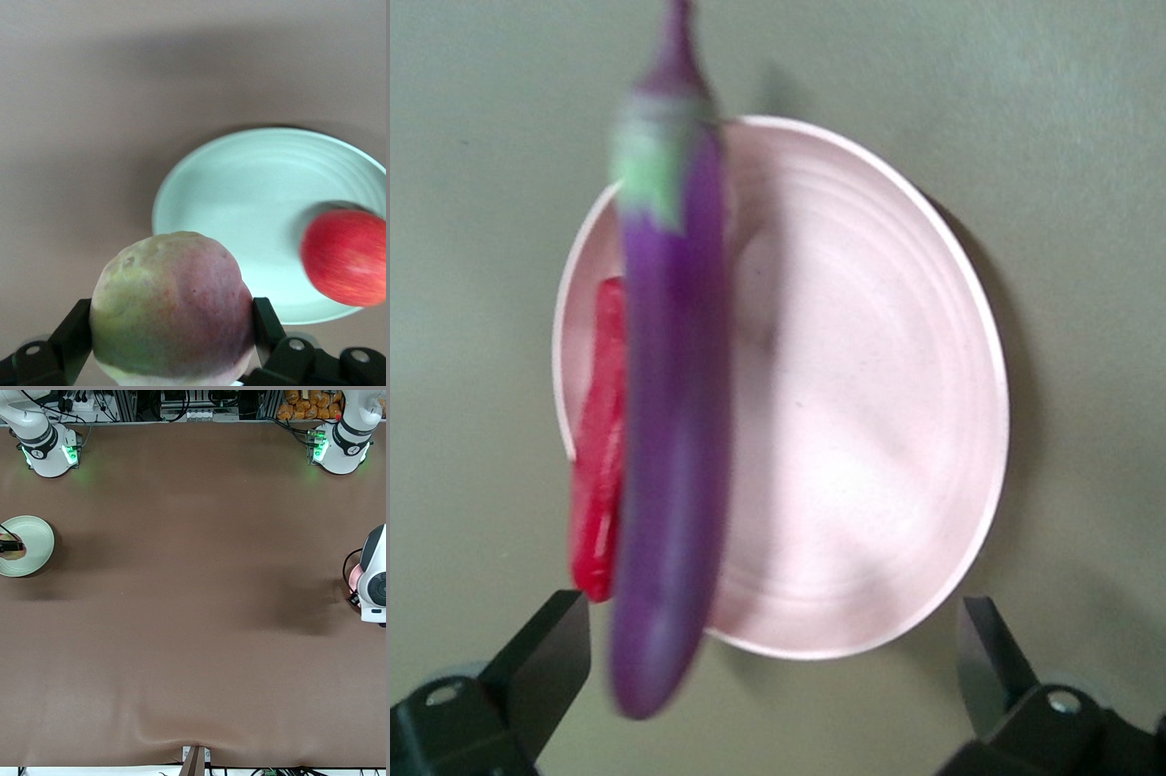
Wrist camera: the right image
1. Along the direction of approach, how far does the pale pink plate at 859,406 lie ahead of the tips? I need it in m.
0.068 metres.
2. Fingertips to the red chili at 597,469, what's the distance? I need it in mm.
116 millimetres.
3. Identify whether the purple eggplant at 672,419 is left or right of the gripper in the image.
Left.
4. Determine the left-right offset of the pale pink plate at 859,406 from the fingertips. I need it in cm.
2.7 centimetres right.
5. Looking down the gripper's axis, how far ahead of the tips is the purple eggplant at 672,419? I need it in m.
0.046 metres.
